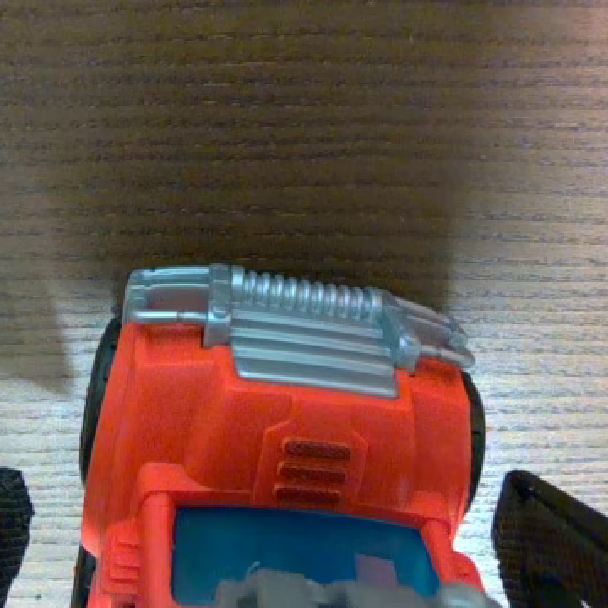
Input: Let me know the depth of the red toy truck at column 286, row 429. I need it in mm.
Output: Roughly 71 mm from the viewpoint.
Input: Tell me how to nudge the arm so it's aiming right at the red toy truck at column 286, row 429. I need it in mm.
Output: Move the gripper 5 mm right and 27 mm up.
